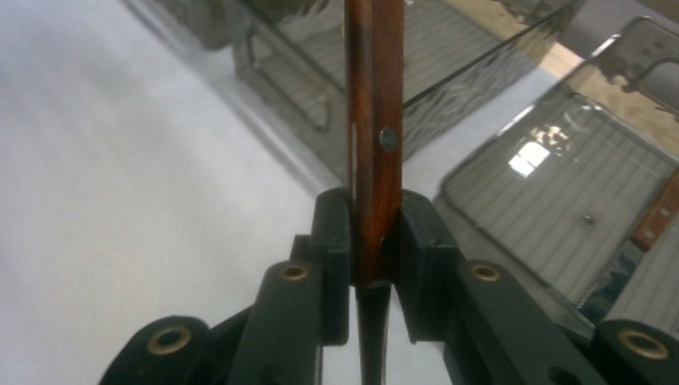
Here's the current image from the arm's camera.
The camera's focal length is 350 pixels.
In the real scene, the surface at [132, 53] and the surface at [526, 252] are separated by 0.334 m, point to point.
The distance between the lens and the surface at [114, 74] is 0.267 m.
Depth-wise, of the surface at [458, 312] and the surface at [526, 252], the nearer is the surface at [458, 312].
